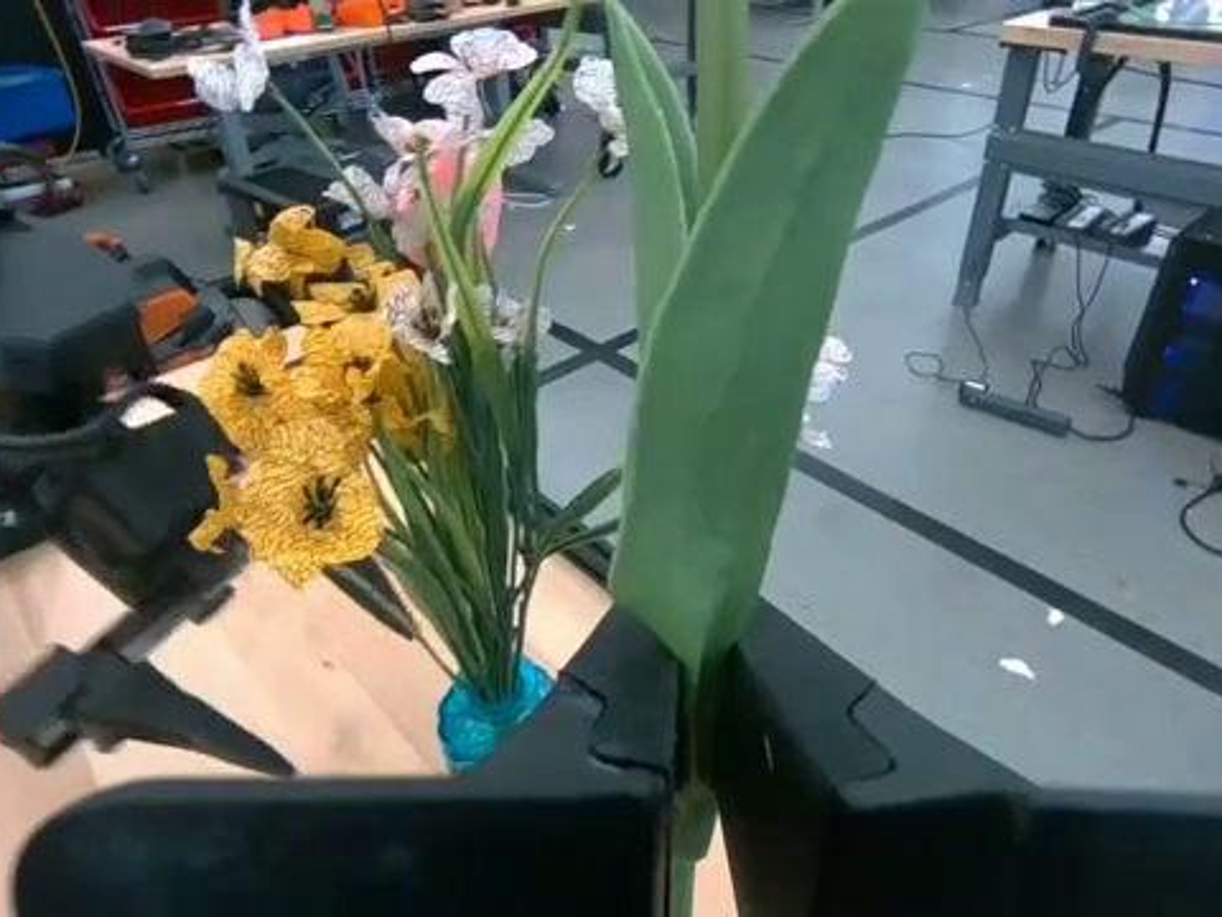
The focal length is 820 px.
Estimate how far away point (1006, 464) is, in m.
2.055
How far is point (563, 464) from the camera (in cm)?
209.9
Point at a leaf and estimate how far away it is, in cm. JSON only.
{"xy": [737, 334], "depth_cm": 7.8}
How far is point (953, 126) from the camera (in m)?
4.353
